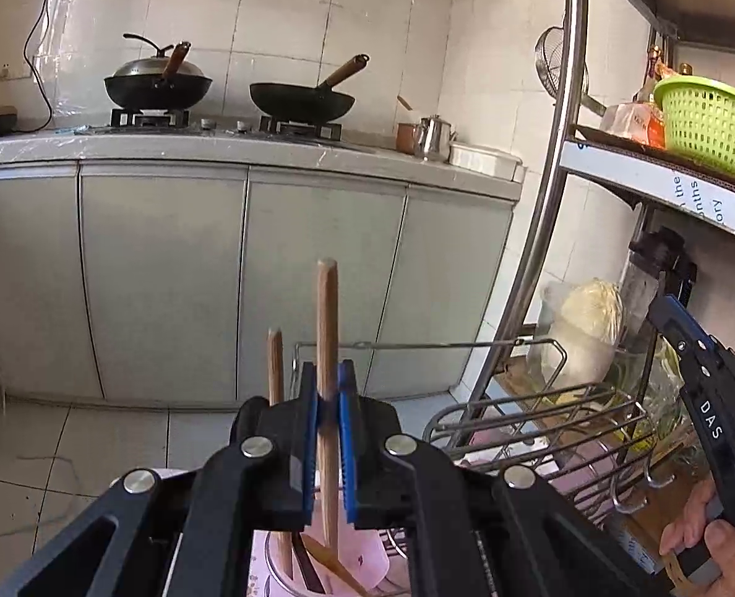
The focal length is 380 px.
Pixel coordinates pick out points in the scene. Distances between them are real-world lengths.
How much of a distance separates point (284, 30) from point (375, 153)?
0.703 meters

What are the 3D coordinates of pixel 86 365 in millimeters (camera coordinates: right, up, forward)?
(-754, -195, 819)

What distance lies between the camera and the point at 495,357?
0.620m

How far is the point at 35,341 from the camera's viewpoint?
2.392 ft

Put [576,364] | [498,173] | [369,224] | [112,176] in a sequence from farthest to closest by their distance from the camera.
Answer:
[498,173] > [369,224] > [112,176] > [576,364]

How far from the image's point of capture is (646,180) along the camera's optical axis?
1.164 feet

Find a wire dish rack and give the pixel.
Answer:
(536, 426)

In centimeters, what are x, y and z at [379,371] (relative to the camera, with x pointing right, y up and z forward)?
(4.0, -23.0, 118.9)

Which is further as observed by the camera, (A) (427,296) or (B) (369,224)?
(A) (427,296)

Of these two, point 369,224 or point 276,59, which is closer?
point 369,224

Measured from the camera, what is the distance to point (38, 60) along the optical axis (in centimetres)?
76.5

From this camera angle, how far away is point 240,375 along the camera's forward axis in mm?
1010

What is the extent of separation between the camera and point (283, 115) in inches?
38.60

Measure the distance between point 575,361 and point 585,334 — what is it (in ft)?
0.132

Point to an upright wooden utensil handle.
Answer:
[327, 327]

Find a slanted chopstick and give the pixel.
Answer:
[357,581]

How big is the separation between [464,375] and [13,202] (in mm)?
1480

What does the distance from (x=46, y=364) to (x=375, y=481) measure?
1.133 m

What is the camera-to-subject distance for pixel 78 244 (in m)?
0.686

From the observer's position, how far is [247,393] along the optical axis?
104.6 cm
